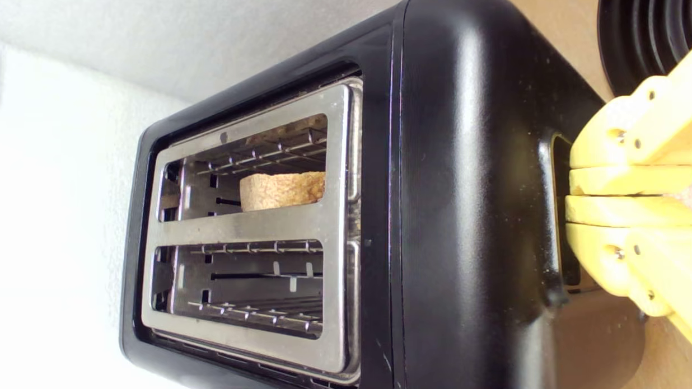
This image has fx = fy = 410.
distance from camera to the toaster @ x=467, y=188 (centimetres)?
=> 19.1 centimetres.
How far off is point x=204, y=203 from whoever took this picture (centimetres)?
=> 47.4 centimetres.
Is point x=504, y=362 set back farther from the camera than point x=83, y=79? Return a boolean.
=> False
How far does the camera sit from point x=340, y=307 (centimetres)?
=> 23.8 centimetres.
